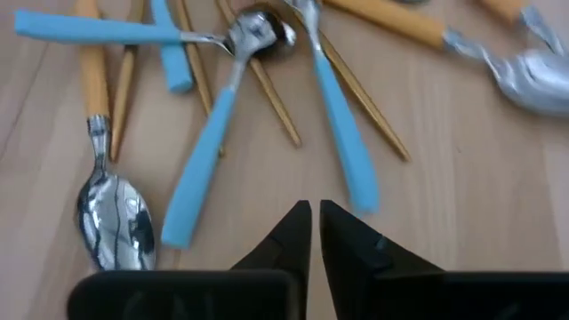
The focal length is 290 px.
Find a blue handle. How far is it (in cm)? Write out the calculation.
Pixel: (187, 201)
Opposite edges: (172, 245), (225, 88)
Size in the image = sqrt((225 - 172)**2 + (245 - 88)**2) = 166 px
Real size ~ 8.7 cm
Depth = focal length * real size / size in the image = 290 * 8.7 / 166 = 15.2 cm
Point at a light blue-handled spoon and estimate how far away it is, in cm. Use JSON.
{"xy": [260, 32], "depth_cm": 17.2}
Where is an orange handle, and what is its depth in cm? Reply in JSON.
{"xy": [386, 13], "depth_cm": 17.5}
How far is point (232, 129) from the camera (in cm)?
16.5
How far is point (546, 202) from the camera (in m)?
0.14
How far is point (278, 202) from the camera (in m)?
0.15
